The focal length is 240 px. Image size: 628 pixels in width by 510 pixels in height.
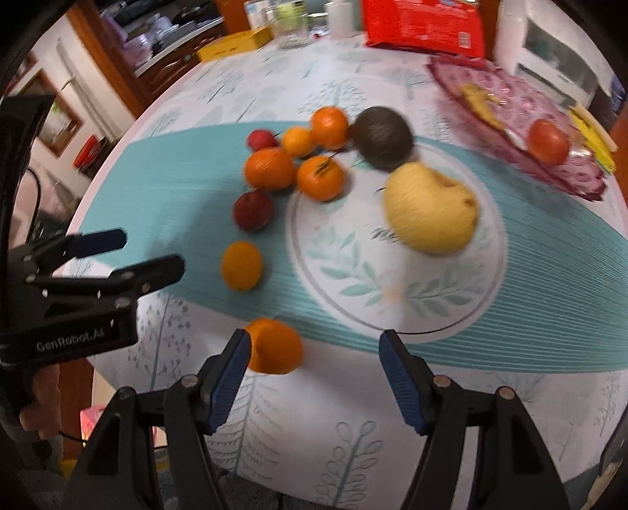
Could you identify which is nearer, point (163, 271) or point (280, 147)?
point (163, 271)

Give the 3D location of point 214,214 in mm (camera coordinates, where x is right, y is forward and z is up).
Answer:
(-98, 215, 54)

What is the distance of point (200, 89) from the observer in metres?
0.34

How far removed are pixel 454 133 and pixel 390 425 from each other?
0.31m

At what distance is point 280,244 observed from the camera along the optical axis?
19.5cm

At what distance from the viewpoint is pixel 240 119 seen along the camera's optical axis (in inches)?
10.51

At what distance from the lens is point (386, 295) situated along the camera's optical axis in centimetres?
17.0

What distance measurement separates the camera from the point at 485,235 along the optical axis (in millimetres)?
174

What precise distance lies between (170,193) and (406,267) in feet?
0.87

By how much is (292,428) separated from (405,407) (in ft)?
0.36

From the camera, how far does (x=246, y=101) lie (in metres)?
0.28

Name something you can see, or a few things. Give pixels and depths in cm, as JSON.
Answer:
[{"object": "orange", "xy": [274, 351], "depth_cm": 13.3}]

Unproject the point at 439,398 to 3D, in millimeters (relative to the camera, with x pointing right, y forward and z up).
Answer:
(41, 63, -42)

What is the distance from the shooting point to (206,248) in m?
0.20

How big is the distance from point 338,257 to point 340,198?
0.183 ft

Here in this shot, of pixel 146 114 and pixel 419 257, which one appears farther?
pixel 146 114

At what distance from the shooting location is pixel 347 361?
15.8 centimetres

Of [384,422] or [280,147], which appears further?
[280,147]
